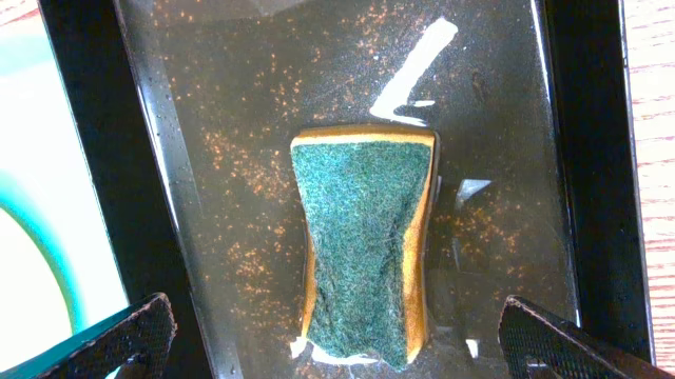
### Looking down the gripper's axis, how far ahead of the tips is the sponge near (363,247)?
About 34 mm, forward only.

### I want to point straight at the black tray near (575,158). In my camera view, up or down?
Camera frame says up.

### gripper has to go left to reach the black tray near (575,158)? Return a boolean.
False

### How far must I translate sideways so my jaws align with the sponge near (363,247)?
I'd say 11 mm right.

